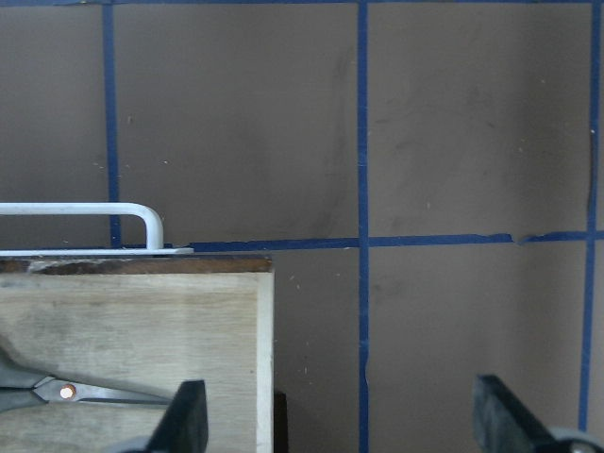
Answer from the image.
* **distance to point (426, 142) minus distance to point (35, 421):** 4.8 inches.
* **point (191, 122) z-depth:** 16.6 inches.
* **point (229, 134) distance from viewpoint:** 16.7 inches.
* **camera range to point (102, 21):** 16.1 inches.
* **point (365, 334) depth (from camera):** 17.7 inches.
